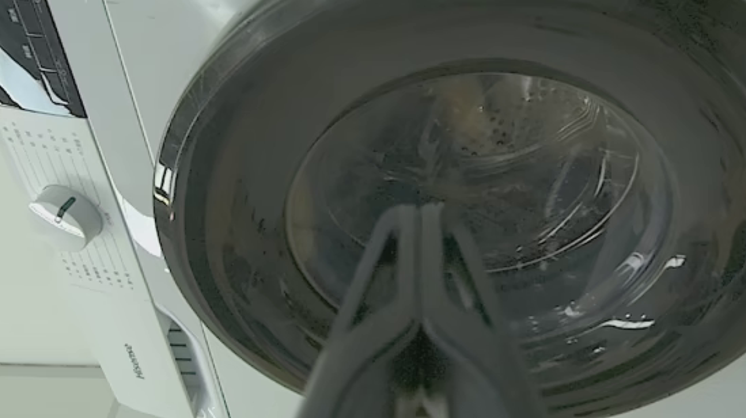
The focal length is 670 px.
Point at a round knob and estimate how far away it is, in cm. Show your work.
Location: (63, 206)
Endpoints: (39, 194), (91, 240)
Span in pixels = √((91 - 39)² + (240 - 194)²) = 69 px
Real span ≈ 5.3 cm
Depth = focal length · real span / span in pixels = 670 · 5.3 / 69 = 51.5 cm
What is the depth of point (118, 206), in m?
0.53
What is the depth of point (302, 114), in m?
0.43
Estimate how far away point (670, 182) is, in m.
0.47
